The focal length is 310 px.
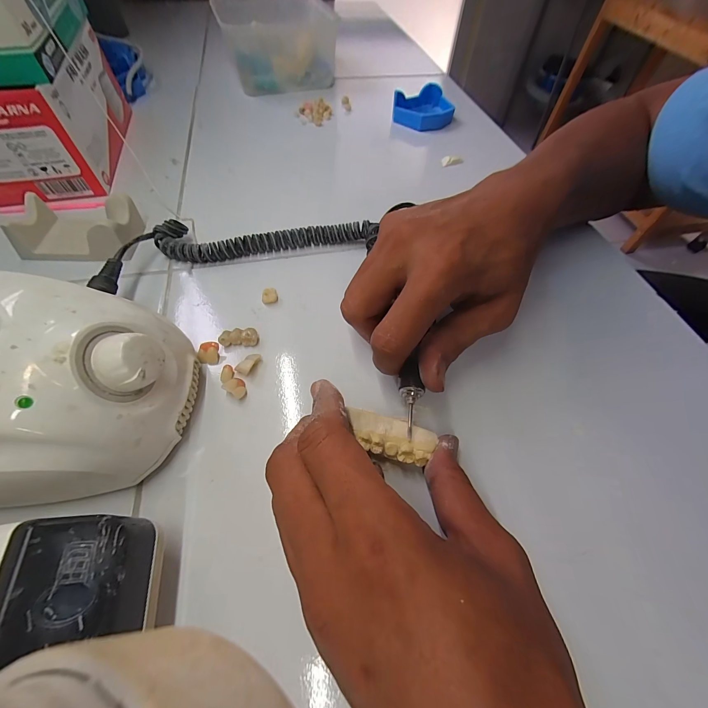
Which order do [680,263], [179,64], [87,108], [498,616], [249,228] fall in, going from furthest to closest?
[680,263] → [179,64] → [249,228] → [87,108] → [498,616]

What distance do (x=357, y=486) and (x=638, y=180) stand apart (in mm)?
357

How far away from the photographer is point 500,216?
0.584 feet

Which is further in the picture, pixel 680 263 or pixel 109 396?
pixel 680 263

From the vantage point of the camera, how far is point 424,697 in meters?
0.09

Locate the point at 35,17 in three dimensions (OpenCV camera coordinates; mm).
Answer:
(-236, -249, 232)

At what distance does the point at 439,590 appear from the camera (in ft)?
0.32

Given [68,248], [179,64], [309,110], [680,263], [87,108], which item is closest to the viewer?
[68,248]

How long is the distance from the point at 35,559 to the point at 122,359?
0.08m

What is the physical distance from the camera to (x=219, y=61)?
413 mm

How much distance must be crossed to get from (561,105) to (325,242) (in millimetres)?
1952

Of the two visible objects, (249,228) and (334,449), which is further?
(249,228)

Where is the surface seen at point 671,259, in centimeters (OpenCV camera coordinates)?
(138.0, -41.1, 135.8)

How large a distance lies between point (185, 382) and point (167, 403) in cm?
1.7

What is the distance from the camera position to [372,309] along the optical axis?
192mm

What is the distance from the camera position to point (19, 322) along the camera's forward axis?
13.8 centimetres

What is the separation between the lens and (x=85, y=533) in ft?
0.38

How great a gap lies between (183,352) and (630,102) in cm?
42.8

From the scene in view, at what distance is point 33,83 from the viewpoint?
0.783 ft

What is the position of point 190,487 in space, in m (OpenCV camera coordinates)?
(-0.092, 0.075, 0.176)

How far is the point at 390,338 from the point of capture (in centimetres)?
16.3

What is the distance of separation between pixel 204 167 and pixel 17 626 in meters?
0.67

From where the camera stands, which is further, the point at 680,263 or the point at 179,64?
the point at 680,263
